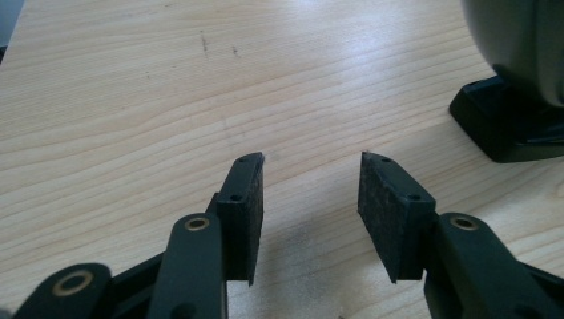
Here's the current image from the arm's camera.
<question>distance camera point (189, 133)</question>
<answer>0.169 meters</answer>
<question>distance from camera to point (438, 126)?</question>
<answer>0.163 meters</answer>
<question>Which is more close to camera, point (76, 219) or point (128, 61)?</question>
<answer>point (76, 219)</answer>
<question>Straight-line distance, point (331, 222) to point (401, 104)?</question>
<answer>0.089 meters</answer>
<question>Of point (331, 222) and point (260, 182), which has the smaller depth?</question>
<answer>point (260, 182)</answer>
